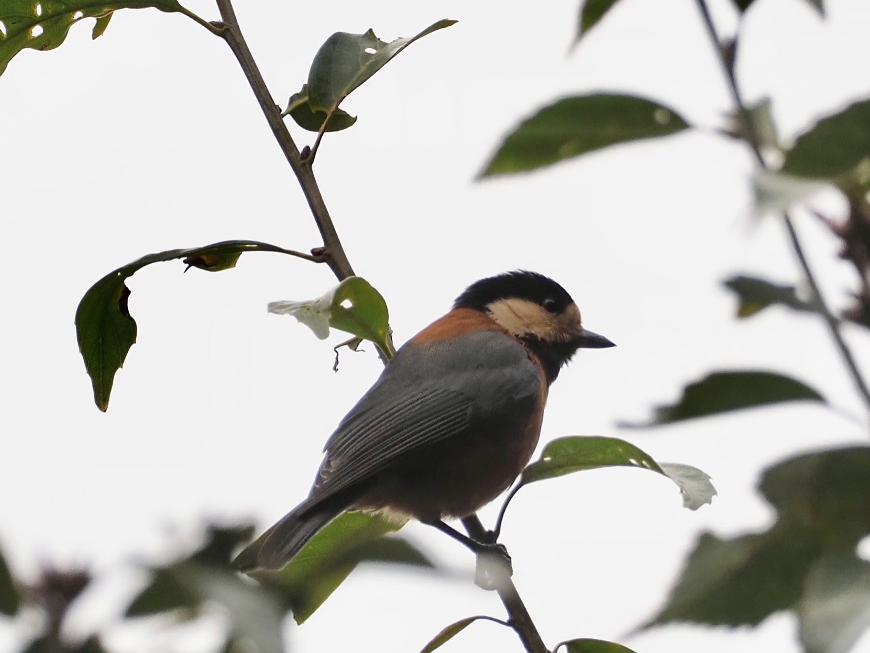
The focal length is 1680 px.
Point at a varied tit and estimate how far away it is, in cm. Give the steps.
Location: (443, 415)
Opposite edges: (240, 568), (572, 300)
Apparent size = √((572 - 240)² + (568 - 300)²) = 427 px
Actual size ≈ 12.1 cm
Depth = focal length · actual size / apparent size = 1680 · 12.1 / 427 = 47.6 cm
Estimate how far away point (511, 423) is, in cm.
48.8
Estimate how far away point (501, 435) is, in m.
0.48
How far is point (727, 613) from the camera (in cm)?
29.0
